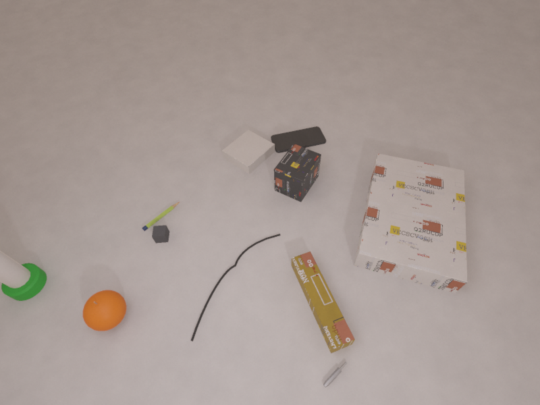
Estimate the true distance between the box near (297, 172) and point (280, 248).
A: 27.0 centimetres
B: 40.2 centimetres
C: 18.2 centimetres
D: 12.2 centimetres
C

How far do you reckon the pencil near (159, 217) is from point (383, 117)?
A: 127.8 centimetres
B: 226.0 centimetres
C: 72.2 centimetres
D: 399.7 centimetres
C

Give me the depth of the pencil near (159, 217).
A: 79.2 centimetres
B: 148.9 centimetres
A

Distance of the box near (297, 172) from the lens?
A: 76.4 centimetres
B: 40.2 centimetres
A

